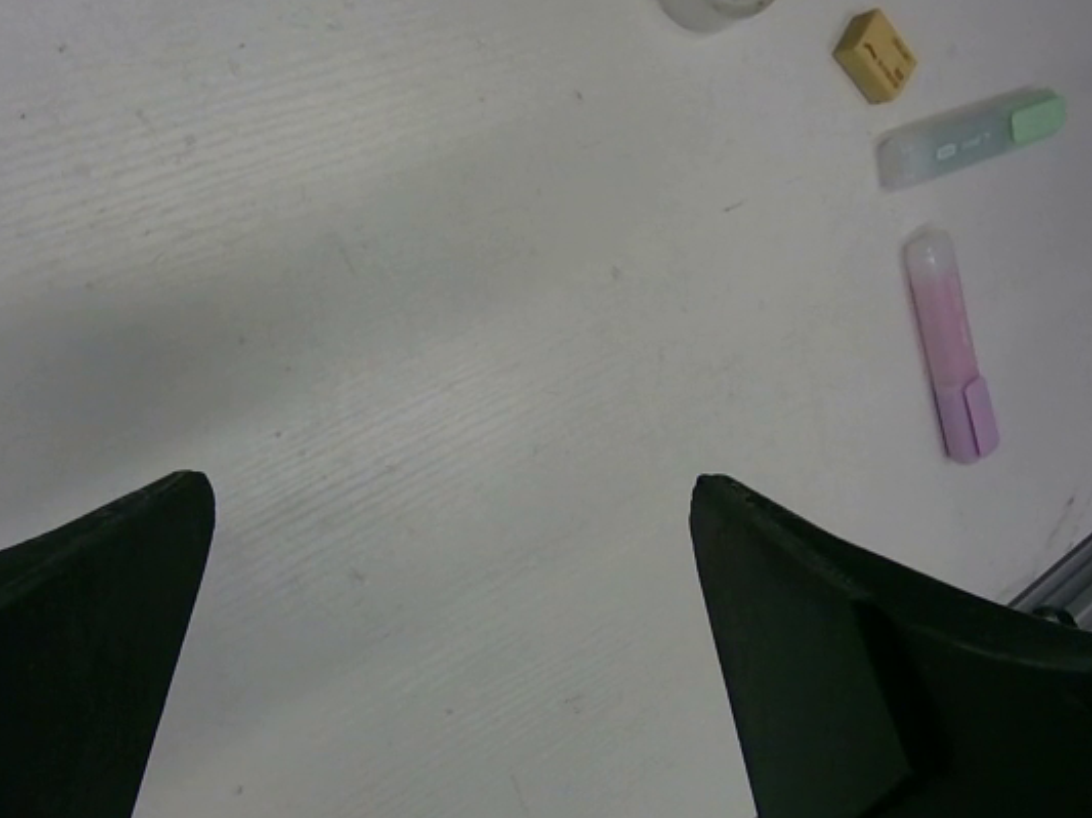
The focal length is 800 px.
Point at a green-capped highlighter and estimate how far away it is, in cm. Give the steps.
Pixel: (972, 138)
Edges: (960, 106), (979, 163)
Span in pixels = √((979 − 960)² + (163 − 106)²) = 60 px
True span ≈ 2.9 cm
Distance = focal length × true span / span in pixels = 800 × 2.9 / 60 = 38.7 cm
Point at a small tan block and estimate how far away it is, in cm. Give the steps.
Pixel: (875, 56)
Edges: (848, 23), (901, 89)
Span in pixels = √((901 − 848)² + (89 − 23)²) = 85 px
True span ≈ 3.5 cm
Distance = focal length × true span / span in pixels = 800 × 3.5 / 85 = 32.9 cm
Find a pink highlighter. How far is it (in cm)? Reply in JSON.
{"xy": [951, 347], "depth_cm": 37.4}
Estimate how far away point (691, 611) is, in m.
0.338
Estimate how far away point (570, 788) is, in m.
0.322
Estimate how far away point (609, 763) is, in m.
0.330
